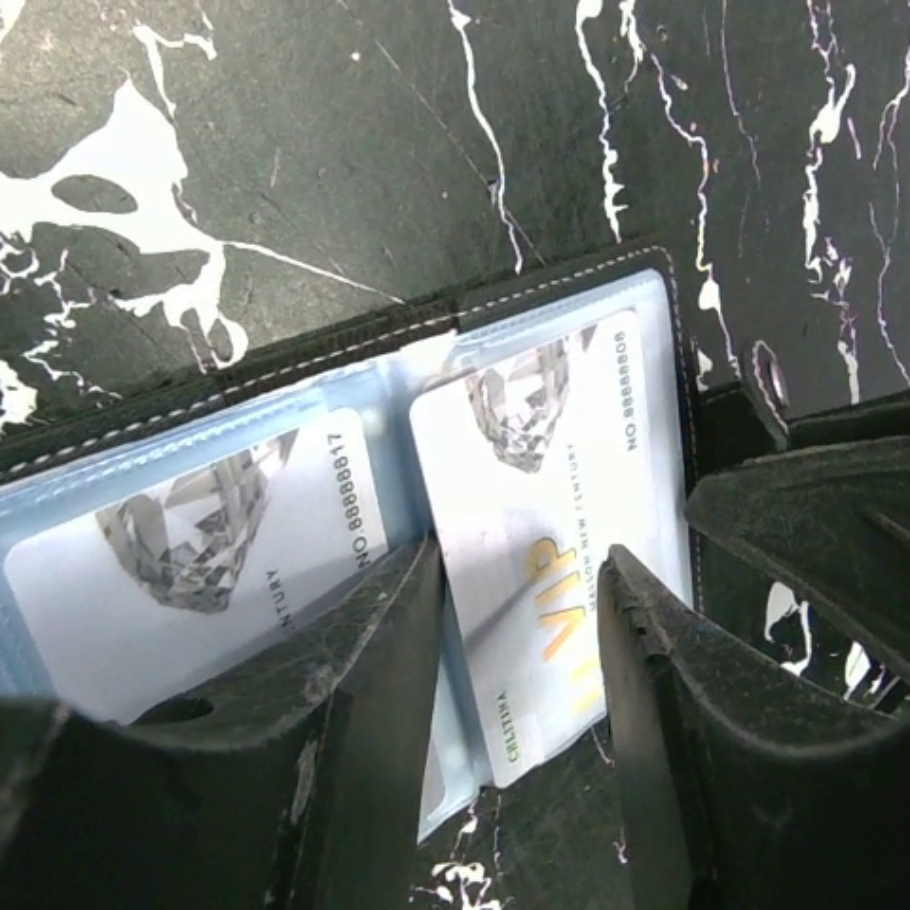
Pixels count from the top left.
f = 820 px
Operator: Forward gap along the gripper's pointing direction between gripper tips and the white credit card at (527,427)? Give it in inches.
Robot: Projected onto the approach axis, the distance from the fingertips to the white credit card at (527,427) comes to 0.7 in.
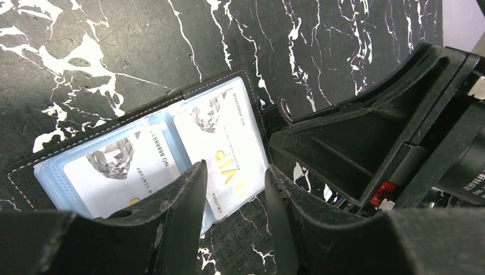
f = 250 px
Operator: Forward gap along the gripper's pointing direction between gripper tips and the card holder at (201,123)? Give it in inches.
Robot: Projected onto the approach axis, the distance from the fingertips to the card holder at (201,123) comes to 1.3 in.
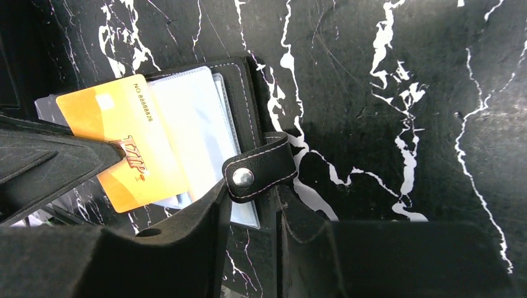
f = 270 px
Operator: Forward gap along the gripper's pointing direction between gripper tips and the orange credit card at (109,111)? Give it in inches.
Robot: Projected onto the approach axis, the distance from the fingertips to the orange credit card at (109,111) comes to 1.7 in.
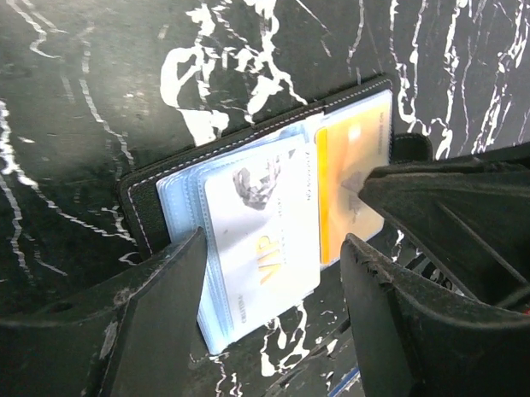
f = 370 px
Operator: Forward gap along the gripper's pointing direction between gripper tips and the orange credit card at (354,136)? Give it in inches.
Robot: Projected onto the approach axis, the distance from the fingertips to the orange credit card at (354,136) comes to 2.5 in.
